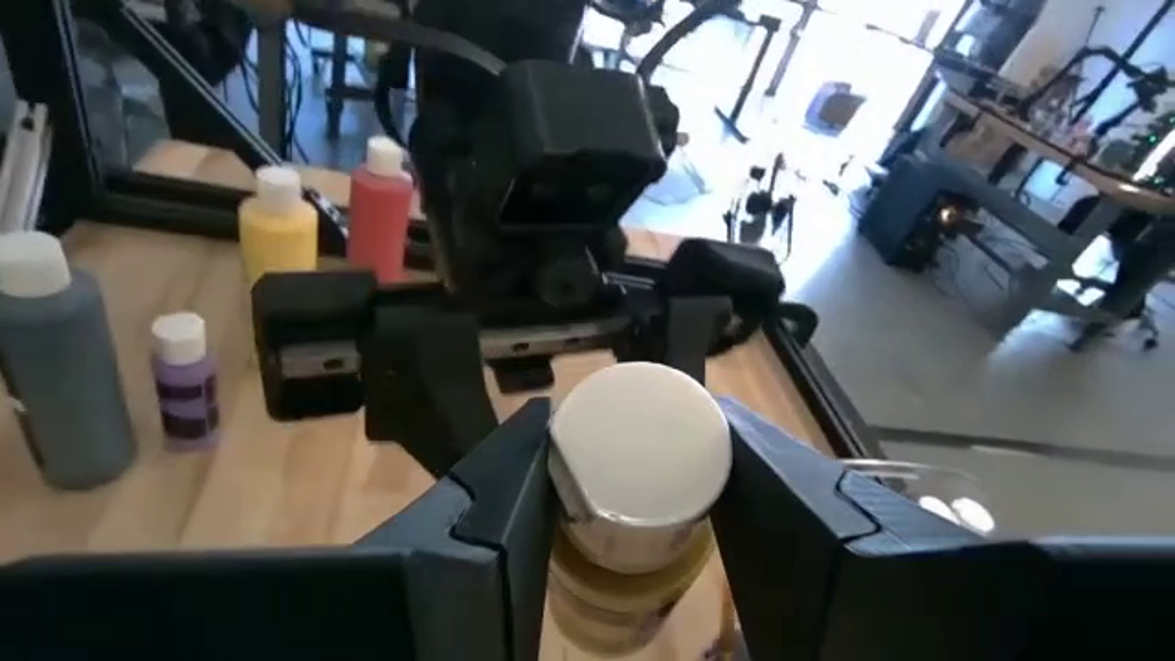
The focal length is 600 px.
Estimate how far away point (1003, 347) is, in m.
2.781
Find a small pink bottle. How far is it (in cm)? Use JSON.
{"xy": [380, 186], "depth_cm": 48.1}
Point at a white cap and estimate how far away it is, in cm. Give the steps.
Pixel: (33, 267)
Opposite edges: (35, 232), (35, 296)
Apparent size = 296 − 232 = 64 px
Real size ≈ 3.1 cm
Distance from the camera = focal length × real size ÷ apparent size = 600 × 3.1 ÷ 64 = 29.1 cm
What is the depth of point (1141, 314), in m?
3.149
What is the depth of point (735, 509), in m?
0.088
